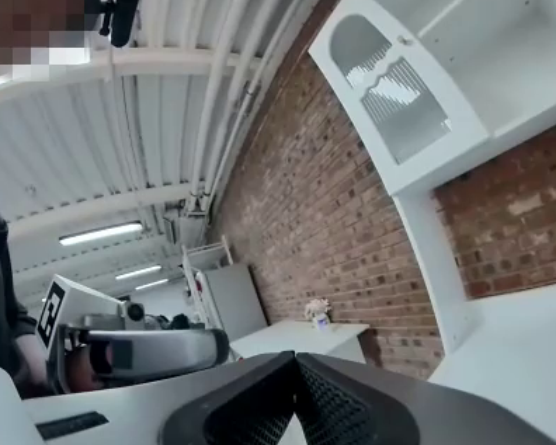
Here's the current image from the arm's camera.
### Give me the depth of the point at (252,59). In m, please. Reply in plain English.
About 1.269 meters.

### Give me the depth of the point at (141,315). In m, please. Reply in plain English.
About 0.176 meters.

### Give me the depth of the point at (362,254). In m, please. Reply in plain English.
About 1.055 meters.

### Give me the depth of the point at (271,191). In m, please. Reply in plain English.
About 1.767 meters.

### Give me the depth of the point at (252,211). In m, please. Reply in plain English.
About 2.194 meters.

